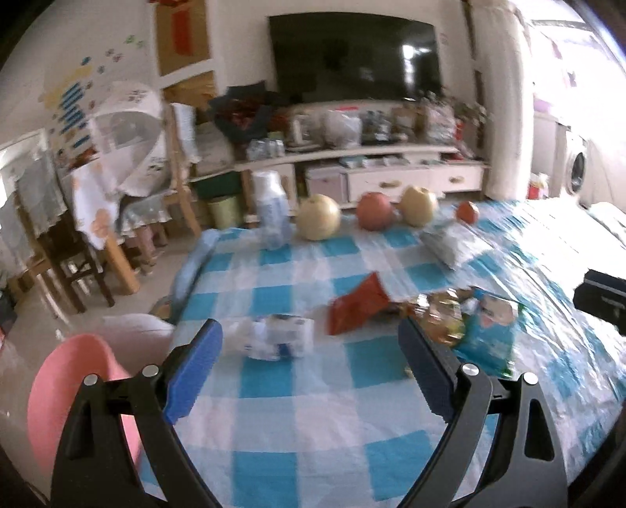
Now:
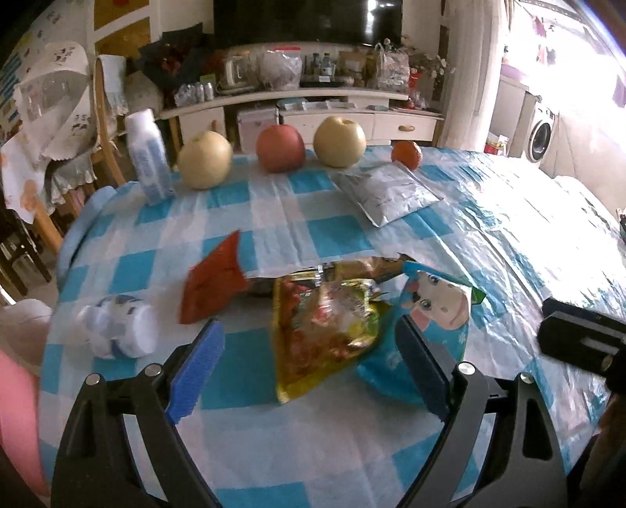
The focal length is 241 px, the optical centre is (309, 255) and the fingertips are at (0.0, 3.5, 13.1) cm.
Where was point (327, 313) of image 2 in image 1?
[437, 318]
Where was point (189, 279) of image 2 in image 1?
[335, 304]
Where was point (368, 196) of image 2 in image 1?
[445, 248]
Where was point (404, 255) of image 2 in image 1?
[473, 286]
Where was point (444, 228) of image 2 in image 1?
[497, 268]
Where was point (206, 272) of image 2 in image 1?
[357, 297]
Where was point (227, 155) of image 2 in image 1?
[337, 215]
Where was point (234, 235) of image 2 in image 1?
[374, 274]
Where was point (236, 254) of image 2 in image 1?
[380, 285]
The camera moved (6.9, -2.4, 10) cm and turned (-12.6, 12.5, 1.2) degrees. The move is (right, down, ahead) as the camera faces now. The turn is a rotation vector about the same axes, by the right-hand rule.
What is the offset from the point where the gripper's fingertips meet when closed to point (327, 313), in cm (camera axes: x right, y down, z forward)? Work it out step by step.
In image 1: (437, 318)
Lens distortion: too large to triangulate
Depth by eye: about 14.2 cm
Right of the camera = (x - centre x) * depth / focal length = (327 - 309) * 14.2 / 241 = 1.1 cm
Down from the camera = (y - centre y) * depth / focal length = (313 - 255) * 14.2 / 241 = 3.4 cm
From the fingertips = (right, down, depth) - fingertips = (1.1, 3.4, 14.2) - (0.0, 3.5, 13.1) = (1.1, -0.1, 1.1) cm
Would closing now pinch that exact spot? maybe
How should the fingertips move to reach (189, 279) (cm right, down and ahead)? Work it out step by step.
In image 1: (335, 304)
Lens distortion: too large to triangulate
Depth by eye: about 17.1 cm
Right of the camera: about -9.4 cm
Down from the camera: about 1.9 cm
From the fingertips = (right, down, depth) - fingertips = (-9.4, 1.9, 17.1) - (0.0, 3.5, 13.1) = (-9.4, -1.6, 4.0) cm
Would closing now pinch that exact spot? no
